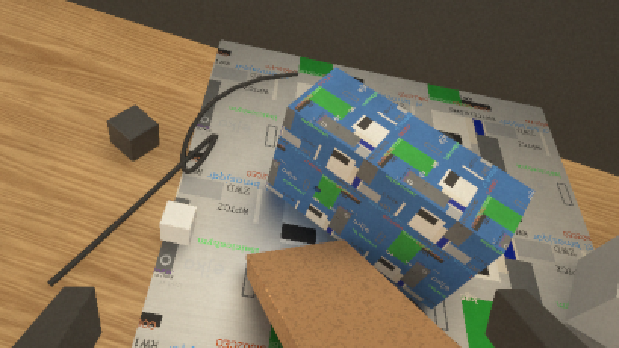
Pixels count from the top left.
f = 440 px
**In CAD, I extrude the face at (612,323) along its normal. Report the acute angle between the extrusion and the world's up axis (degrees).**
90

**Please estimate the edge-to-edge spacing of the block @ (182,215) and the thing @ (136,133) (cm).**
7

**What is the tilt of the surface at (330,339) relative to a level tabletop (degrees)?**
36

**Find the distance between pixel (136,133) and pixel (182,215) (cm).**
9

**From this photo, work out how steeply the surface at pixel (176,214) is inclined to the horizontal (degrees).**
0

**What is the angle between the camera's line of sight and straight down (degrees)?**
41

